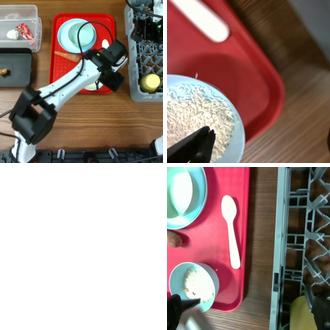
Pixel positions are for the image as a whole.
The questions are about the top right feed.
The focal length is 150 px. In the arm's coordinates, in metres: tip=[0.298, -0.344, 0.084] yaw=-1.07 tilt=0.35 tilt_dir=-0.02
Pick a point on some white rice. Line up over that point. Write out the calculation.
White rice: at (189, 113)
Where the gripper would land: (257, 98)
Offset right in the picture ≈ -0.072 m
Offset up in the picture ≈ -0.009 m
Picture right, in the arm's axes = (cos(yaw), sin(yaw)) = (cos(-1.07), sin(-1.07)) = (0.480, -0.877)
Picture up, in the arm's axes = (-sin(yaw), cos(yaw)) = (0.877, 0.480)
Move = offset right * picture right + offset up * picture up = -0.072 * (0.480, -0.877) + (-0.009) * (0.877, 0.480) = (-0.042, 0.059) m
Goal = tip + move = (0.298, -0.344) + (-0.042, 0.059) = (0.256, -0.285) m
Distance to move = sqrt((-0.042)^2 + 0.059^2) = 0.072 m
Lined up to begin with (within 0.02 m)? 0.072 >= 0.02, so no
